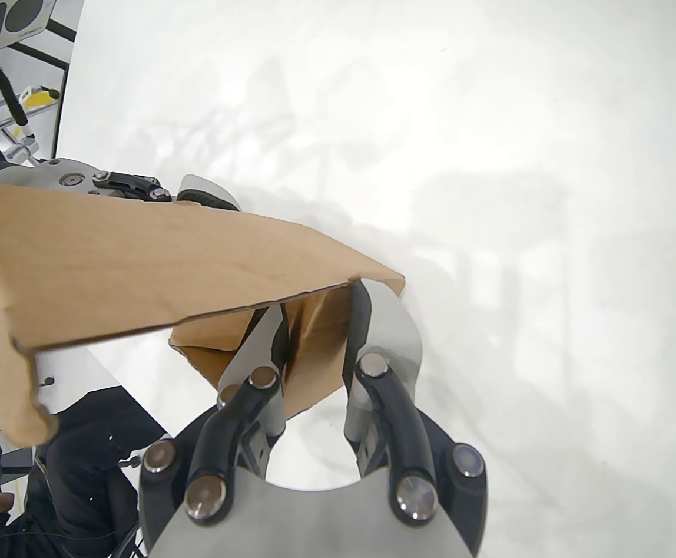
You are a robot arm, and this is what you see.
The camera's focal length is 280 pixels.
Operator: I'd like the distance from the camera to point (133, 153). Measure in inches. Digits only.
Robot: 11.7
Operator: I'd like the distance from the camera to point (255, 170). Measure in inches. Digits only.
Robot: 9.1
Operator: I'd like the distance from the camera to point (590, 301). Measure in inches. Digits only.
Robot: 5.5
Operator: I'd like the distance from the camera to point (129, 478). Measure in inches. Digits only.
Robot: 30.8
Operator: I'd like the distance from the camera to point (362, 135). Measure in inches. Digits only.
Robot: 7.5
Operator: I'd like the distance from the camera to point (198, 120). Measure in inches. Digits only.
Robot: 10.0
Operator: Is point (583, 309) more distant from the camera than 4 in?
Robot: yes
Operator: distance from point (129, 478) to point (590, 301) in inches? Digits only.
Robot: 44.8
